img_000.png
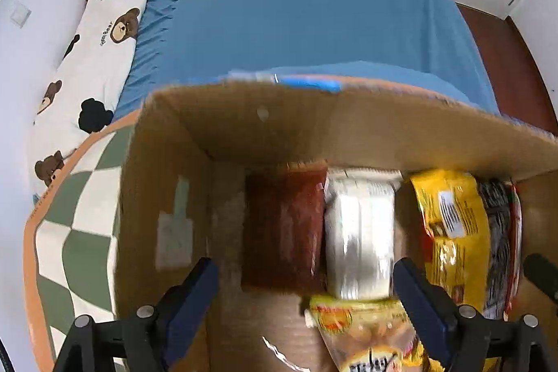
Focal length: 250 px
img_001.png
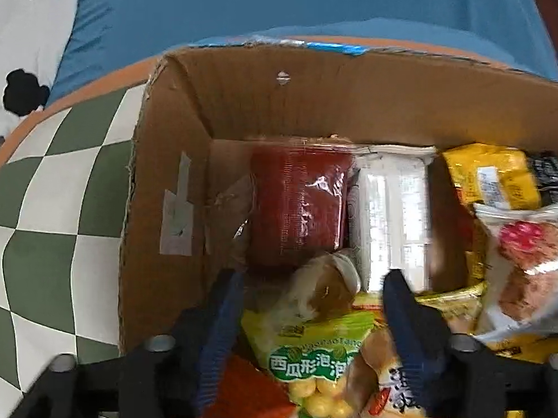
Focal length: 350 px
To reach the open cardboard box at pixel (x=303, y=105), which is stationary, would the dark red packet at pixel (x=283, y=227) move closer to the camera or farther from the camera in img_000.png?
closer
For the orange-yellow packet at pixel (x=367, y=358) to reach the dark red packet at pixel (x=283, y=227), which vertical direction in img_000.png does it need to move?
up
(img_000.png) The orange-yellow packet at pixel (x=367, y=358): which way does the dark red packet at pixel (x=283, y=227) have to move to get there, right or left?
right
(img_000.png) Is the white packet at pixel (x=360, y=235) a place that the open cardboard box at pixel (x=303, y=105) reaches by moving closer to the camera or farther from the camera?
farther
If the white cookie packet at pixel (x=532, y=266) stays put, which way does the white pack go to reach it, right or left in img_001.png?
right
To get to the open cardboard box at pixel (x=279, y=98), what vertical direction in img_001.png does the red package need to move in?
up
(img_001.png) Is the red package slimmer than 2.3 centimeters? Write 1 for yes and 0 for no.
0
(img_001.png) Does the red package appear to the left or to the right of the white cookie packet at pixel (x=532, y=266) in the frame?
left
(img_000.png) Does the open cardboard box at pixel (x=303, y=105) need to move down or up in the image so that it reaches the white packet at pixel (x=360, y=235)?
down
